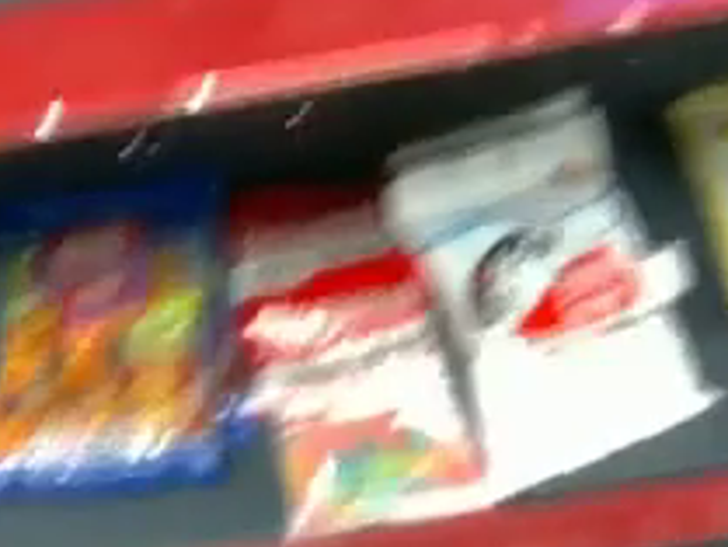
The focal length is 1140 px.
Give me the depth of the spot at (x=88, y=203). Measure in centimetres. Estimated at 79.7 cm.
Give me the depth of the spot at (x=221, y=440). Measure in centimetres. Estimated at 69.9 cm.
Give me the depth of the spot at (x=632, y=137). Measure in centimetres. Estimated at 84.2 cm.
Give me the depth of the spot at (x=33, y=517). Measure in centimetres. Estimated at 68.2 cm.
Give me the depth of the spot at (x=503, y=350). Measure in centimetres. Estimated at 70.1 cm.
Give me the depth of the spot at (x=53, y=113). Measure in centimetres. Estimated at 35.7 cm.
